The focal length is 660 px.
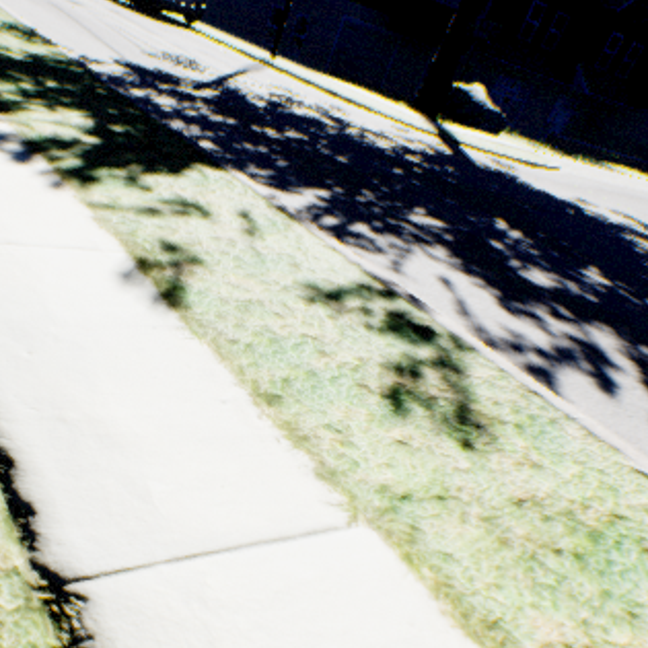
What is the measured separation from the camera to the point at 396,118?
57.1 feet

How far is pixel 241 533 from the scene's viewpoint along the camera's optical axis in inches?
80.1

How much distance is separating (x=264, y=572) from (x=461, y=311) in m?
3.78

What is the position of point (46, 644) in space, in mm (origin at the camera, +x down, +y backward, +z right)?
(765, -1402, -659)

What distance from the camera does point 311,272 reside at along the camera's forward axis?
182 inches

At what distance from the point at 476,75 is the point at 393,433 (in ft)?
115

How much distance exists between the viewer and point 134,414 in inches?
94.1

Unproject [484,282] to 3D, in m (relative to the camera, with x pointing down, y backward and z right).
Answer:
(-0.33, -6.42, 1.39)

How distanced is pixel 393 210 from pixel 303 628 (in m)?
6.53

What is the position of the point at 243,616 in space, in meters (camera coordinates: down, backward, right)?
(0.82, -1.74, -0.22)

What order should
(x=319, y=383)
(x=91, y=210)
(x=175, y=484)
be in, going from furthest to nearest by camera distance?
1. (x=91, y=210)
2. (x=319, y=383)
3. (x=175, y=484)

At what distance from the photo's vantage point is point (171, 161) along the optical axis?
6053 millimetres

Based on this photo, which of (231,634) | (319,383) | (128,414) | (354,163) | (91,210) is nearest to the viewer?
(231,634)

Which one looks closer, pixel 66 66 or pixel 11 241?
pixel 11 241

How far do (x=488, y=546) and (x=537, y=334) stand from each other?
331 centimetres

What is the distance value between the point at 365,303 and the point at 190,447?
2.28 meters

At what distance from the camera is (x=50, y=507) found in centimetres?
181

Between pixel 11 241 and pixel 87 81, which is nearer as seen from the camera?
pixel 11 241

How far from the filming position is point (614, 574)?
2.64 m

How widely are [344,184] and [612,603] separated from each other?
21.4ft

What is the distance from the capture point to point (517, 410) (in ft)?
12.3

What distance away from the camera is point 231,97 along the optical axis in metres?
11.9

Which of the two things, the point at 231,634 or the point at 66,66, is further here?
the point at 66,66
